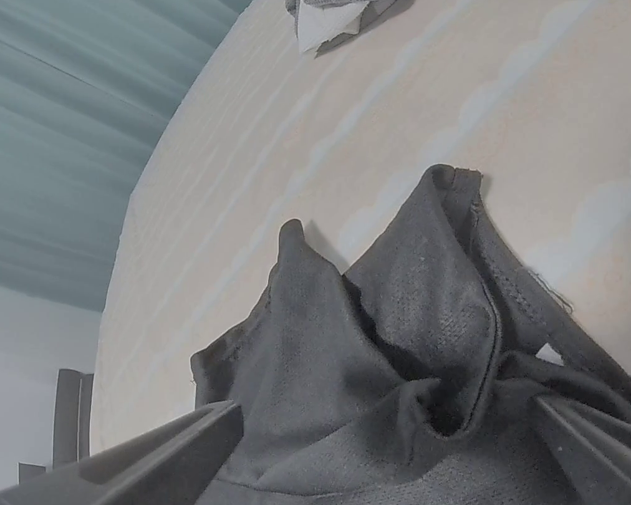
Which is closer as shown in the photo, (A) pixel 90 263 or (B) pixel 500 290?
(B) pixel 500 290

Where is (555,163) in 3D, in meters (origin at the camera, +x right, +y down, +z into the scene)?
(0.086, -0.033, 0.094)

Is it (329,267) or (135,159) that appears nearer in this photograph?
(329,267)

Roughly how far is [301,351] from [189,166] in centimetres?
46.3

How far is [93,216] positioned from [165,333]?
1.73m

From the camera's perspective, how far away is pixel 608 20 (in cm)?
8.2

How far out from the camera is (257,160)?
297 millimetres

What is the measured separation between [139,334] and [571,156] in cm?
55.4

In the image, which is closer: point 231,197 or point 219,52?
point 231,197

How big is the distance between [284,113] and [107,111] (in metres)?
1.46

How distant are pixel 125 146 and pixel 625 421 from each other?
179.8cm

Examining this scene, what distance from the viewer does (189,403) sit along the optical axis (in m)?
0.27

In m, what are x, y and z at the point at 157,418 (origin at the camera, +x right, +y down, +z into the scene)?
(-0.183, 0.184, 0.331)

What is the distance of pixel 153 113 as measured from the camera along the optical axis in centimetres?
135.6

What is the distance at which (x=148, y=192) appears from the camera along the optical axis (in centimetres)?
88.4

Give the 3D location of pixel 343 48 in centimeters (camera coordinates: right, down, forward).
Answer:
(1.8, -17.2, 24.4)

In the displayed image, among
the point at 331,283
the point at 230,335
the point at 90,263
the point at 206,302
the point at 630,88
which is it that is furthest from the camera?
the point at 90,263

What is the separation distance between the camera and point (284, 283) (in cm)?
17.2

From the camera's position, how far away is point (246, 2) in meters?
1.10

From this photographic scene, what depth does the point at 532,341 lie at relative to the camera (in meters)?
0.09

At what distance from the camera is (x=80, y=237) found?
176.6 cm

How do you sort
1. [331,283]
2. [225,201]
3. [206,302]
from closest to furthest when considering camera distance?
[331,283] < [206,302] < [225,201]

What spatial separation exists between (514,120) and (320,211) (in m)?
0.12
